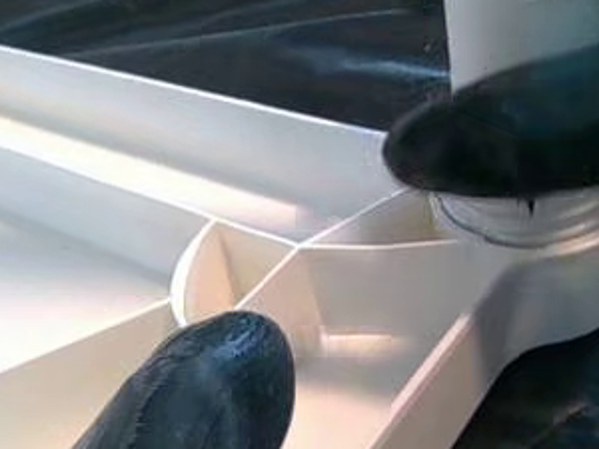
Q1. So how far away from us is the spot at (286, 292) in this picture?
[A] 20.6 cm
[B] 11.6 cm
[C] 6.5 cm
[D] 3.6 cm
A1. A

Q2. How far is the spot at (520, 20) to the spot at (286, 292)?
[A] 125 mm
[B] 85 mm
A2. B

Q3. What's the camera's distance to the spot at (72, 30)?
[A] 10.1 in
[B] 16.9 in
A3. B

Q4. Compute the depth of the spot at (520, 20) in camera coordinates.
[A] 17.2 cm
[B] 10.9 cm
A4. A

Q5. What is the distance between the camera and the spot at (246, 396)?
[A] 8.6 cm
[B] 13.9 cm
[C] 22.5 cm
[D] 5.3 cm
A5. A

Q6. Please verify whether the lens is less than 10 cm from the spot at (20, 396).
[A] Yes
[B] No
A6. B

